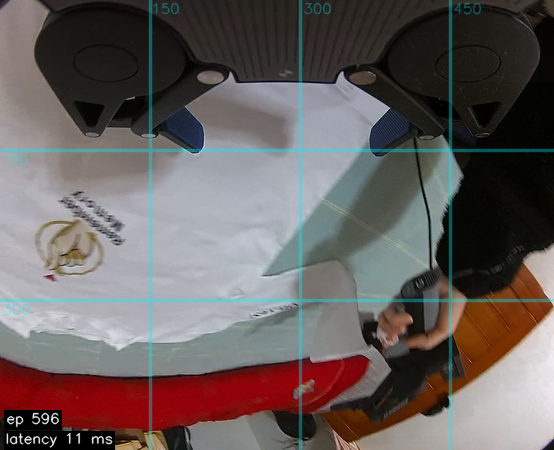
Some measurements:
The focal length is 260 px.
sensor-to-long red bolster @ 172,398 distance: 0.462 meters.
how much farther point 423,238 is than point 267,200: 0.266 meters.
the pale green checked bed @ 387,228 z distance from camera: 0.407 meters.
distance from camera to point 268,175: 0.240 meters.
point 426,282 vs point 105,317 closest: Point 426,282.
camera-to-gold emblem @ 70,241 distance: 0.180 meters.
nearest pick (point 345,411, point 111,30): Point 111,30.
